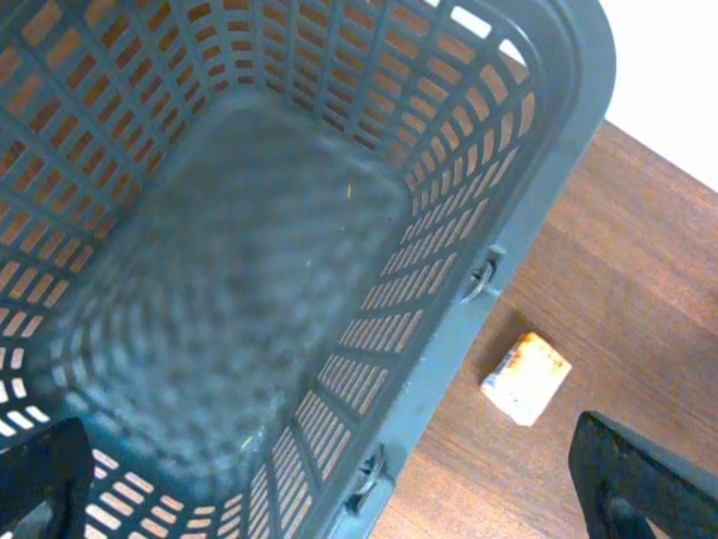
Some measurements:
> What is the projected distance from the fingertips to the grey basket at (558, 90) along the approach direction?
185 mm in the pointing direction.
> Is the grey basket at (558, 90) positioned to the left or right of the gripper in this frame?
right
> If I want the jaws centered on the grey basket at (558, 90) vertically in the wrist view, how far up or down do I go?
I'd say 47 mm up.
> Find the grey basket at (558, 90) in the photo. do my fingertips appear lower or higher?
The fingertips are lower in the photo.
